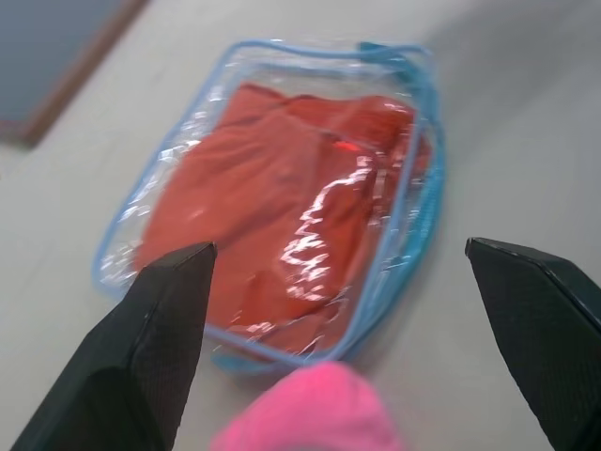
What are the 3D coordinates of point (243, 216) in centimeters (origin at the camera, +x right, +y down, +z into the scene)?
(-3.6, -0.7, 23.8)

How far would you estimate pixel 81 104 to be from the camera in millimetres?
430

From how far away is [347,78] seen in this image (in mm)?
306

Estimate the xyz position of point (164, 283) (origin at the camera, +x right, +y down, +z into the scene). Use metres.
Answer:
(-0.026, 0.011, 0.071)

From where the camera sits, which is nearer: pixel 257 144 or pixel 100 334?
pixel 100 334

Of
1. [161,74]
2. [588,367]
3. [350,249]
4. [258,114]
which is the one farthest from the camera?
[161,74]

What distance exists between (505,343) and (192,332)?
0.071m

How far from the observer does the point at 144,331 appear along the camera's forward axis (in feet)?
0.202

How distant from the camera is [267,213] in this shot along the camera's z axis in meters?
0.235

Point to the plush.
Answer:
[314, 413]

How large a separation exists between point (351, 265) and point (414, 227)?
1.82 inches

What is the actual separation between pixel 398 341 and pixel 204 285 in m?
0.142

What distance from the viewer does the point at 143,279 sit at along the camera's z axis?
0.074 metres

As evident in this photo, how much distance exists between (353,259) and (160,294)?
0.153 metres

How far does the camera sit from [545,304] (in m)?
0.071

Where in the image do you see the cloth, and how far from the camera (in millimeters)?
[282,206], 235 millimeters

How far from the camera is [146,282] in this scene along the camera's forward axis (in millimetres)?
73

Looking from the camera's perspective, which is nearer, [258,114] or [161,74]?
[258,114]

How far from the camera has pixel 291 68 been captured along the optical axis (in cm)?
33.4
